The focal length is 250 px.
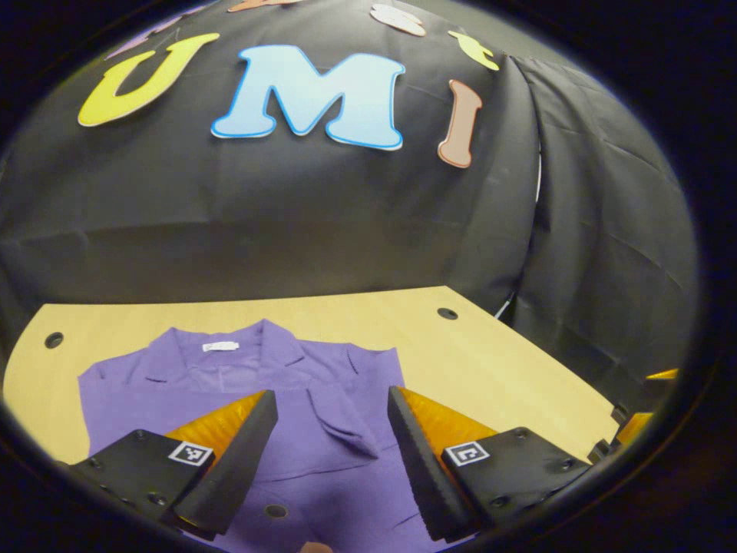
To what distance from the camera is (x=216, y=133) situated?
30.5 centimetres

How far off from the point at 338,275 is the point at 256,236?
0.707ft

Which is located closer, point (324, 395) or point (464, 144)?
point (324, 395)

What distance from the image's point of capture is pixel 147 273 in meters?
0.36

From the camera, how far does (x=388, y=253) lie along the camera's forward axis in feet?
1.93

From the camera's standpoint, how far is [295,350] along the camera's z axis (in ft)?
1.12

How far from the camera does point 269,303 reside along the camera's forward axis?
486 millimetres

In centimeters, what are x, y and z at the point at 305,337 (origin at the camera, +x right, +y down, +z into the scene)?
(-10.7, 12.1, 40.5)

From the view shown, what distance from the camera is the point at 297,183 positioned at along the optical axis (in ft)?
1.37

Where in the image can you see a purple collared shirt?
[301, 469]

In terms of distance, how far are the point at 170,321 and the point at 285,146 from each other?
1.418 feet

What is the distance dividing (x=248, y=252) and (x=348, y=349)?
290 millimetres

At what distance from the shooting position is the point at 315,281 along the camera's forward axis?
0.55 meters

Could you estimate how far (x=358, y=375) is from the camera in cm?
31.9

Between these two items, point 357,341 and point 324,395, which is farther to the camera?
point 357,341

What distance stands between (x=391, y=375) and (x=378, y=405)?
5.1 centimetres

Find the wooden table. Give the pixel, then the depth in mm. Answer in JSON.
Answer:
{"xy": [495, 359], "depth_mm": 431}

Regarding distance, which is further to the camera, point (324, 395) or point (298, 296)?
point (298, 296)

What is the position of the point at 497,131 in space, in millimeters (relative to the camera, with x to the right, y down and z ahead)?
(341, -404, 447)
